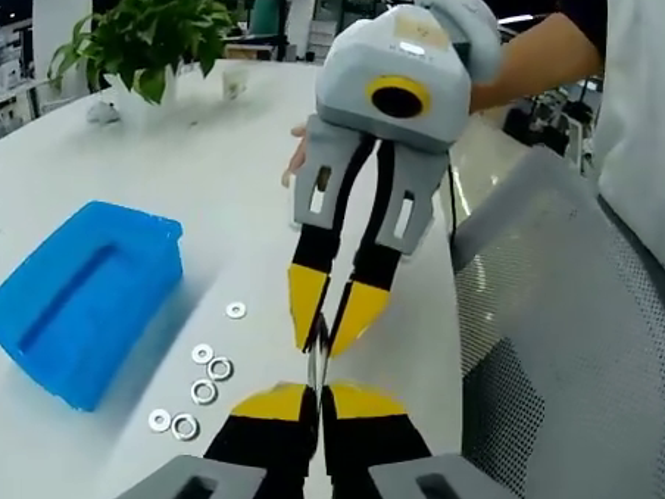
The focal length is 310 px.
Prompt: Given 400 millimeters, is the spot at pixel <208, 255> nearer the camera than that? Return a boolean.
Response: true

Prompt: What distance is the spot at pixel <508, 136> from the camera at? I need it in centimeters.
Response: Approximately 451.4 centimeters.

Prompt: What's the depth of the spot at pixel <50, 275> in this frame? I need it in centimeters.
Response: Somewhere near 18.9 centimeters.

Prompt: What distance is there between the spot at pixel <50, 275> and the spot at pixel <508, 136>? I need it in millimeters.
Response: 5798 millimeters

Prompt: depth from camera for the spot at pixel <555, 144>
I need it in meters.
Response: 3.932 meters or so.

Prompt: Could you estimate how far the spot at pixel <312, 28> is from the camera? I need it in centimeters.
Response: I'd say 491.9 centimeters.

